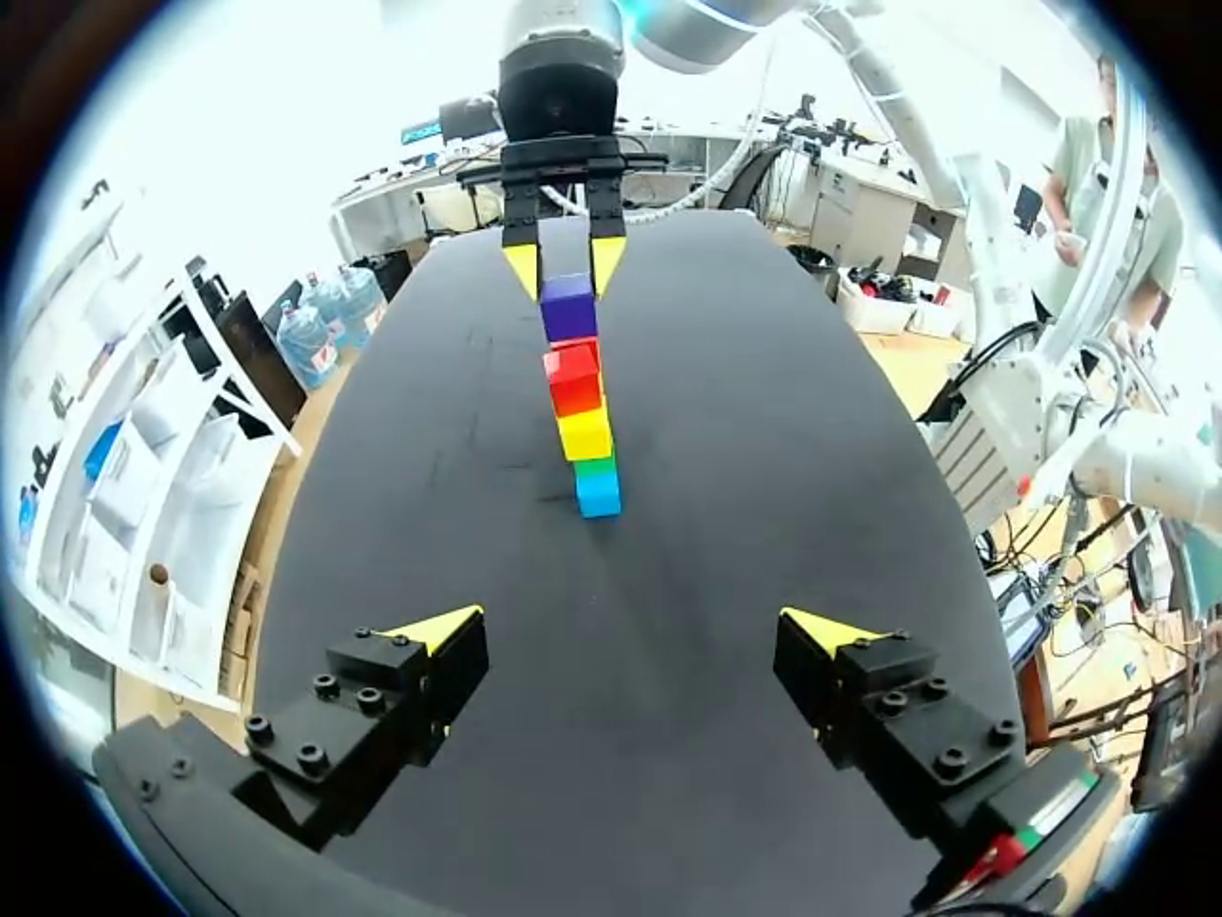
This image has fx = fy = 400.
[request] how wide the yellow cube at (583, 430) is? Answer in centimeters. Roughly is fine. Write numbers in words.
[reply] Three centimetres.
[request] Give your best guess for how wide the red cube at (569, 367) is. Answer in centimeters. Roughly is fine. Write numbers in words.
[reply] Three centimetres.
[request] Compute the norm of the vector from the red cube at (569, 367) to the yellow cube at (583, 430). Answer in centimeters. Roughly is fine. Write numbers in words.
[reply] Four centimetres.
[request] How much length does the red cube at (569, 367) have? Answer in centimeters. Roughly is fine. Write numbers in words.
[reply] Four centimetres.
